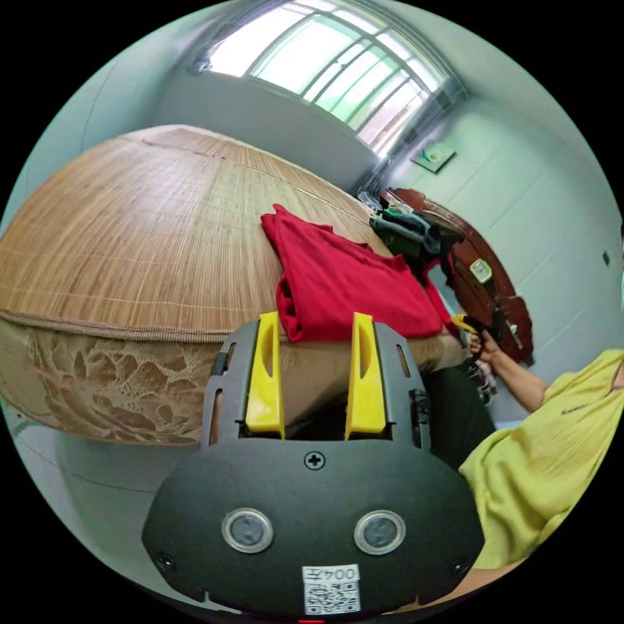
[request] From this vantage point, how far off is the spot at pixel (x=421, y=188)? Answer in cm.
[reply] It's about 179.9 centimetres away.
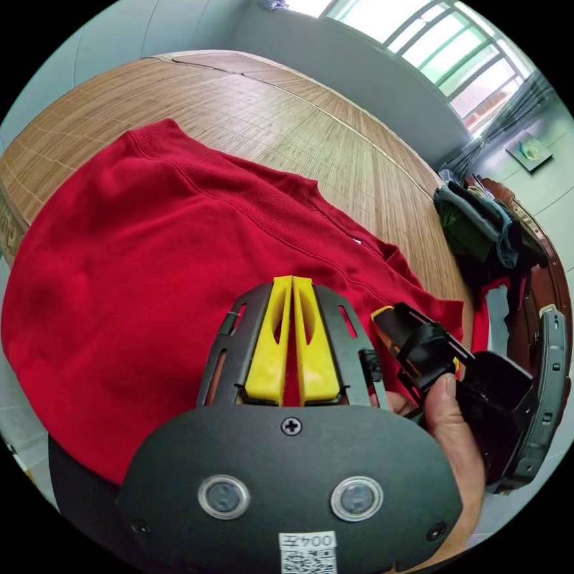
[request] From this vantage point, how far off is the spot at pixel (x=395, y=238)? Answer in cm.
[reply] It's about 38.2 centimetres away.
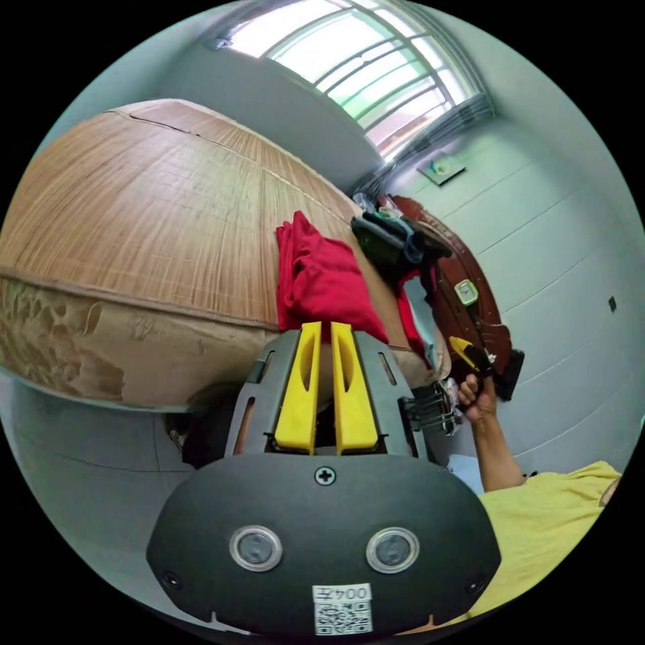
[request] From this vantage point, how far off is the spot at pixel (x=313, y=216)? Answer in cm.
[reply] It's about 78.9 centimetres away.
